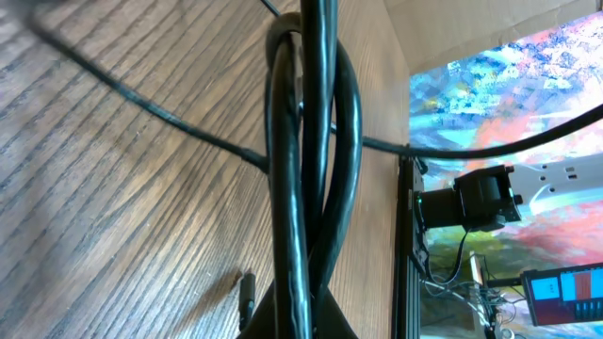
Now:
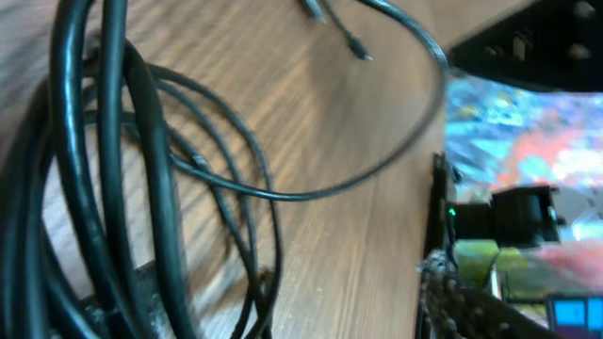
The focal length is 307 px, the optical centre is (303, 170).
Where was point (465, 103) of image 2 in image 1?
[428, 95]
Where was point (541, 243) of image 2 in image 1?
[504, 223]
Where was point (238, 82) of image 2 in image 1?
[171, 81]
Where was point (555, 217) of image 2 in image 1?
[512, 195]
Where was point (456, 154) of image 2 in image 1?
[425, 146]
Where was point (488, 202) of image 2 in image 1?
[452, 188]
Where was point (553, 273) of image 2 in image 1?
[527, 252]
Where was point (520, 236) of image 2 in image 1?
[483, 218]
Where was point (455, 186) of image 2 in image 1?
[422, 176]
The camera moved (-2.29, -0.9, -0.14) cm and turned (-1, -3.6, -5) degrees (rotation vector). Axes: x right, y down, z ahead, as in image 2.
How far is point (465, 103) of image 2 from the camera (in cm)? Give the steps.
In image 1: (428, 95)
Lens distortion: small
Without the rotation = (428, 95) rotated by (1, 3.6, 5) degrees = (458, 99)
Parallax in x = 458 - 465 = -7 px, too small to triangulate
Depth ~ 91.8 cm
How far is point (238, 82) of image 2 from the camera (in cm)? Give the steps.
In image 1: (171, 81)
Lens distortion: small
Without the rotation = (171, 81) rotated by (1, 3.6, 5) degrees = (201, 67)
Parallax in x = 201 - 238 = -37 px
Pixels from centre = 201 - 303 = -102 px
Depth = (focal length * move right - pixels from centre * move ahead) / parallax = (307 * (-2.29) - (-102) * (-0.14)) / (-37) = (-703.03 - 14.28) / (-37) = -717.31 / (-37) = 19.4 cm
